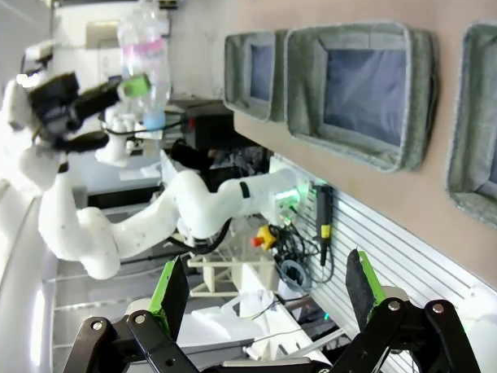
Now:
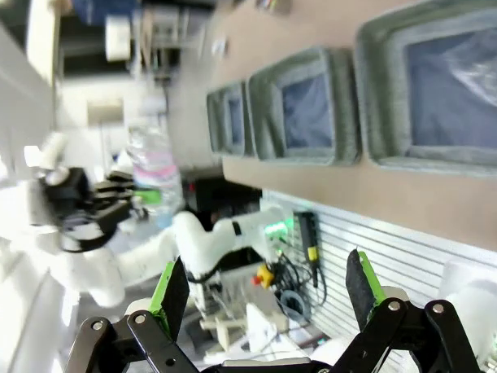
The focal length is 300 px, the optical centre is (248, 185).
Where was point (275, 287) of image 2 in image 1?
[276, 250]
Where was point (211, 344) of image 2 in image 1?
[195, 279]
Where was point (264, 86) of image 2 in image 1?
[306, 43]
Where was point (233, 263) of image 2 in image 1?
hidden
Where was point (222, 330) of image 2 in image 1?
[209, 270]
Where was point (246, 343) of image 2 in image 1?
[238, 303]
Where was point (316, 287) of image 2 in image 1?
[322, 265]
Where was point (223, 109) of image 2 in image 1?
[243, 54]
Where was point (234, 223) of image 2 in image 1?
[242, 184]
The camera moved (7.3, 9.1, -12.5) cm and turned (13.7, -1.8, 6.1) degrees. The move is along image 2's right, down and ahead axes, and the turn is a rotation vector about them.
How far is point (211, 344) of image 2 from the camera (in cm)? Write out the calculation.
In image 1: (195, 279)
Lens distortion: too large to triangulate
Estimated depth: about 316.4 cm
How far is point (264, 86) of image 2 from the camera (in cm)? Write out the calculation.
In image 1: (306, 43)
Lens distortion: too large to triangulate
Estimated depth: about 73.8 cm
